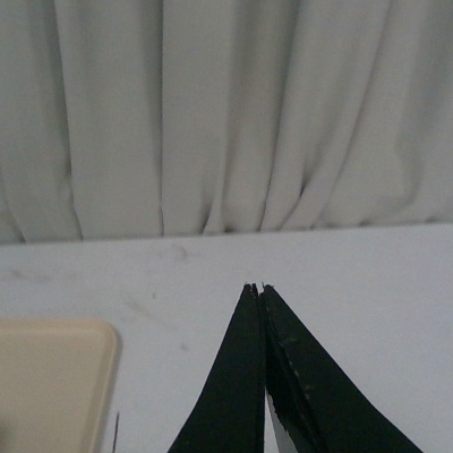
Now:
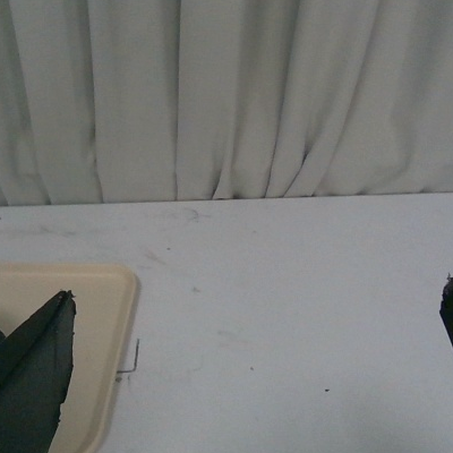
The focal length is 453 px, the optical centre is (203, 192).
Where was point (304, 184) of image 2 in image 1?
[302, 216]
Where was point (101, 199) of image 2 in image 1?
[80, 237]
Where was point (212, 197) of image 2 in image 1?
[202, 232]
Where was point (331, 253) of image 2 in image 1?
[334, 297]
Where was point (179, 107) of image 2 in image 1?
[164, 138]
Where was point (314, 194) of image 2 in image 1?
[313, 226]
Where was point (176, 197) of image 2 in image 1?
[162, 233]
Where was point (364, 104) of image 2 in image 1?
[367, 132]
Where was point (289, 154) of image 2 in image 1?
[286, 187]
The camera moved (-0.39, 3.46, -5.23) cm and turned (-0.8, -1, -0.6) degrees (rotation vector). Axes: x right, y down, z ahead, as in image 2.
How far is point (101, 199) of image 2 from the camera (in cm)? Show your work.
Match in image 1: (80, 237)
Lens distortion: small
Without the rotation = (80, 237) rotated by (0.8, 1, 0.6) degrees = (88, 229)
Parallax in y = 229 - 199 = 30 px
Pixels from centre = 229 - 192 = 37 px
Depth = (focal length * move down - pixels from centre * move ahead) / parallax = (453 * 3.46 - 37 * (-5.23)) / 30 = (1567.38 - (-193.51)) / 30 = 1760.89 / 30 = 58.7 cm
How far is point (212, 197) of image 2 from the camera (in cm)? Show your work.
Match in image 1: (202, 232)
Lens distortion: small
Without the rotation = (202, 232) rotated by (0.8, 1, 0.6) degrees = (210, 226)
Parallax in y = 226 - 197 = 29 px
Pixels from centre = 226 - 192 = 34 px
Depth = (focal length * move down - pixels from centre * move ahead) / parallax = (453 * 3.46 - 34 * (-5.23)) / 29 = (1567.38 - (-177.82)) / 29 = 1745.2 / 29 = 60.2 cm
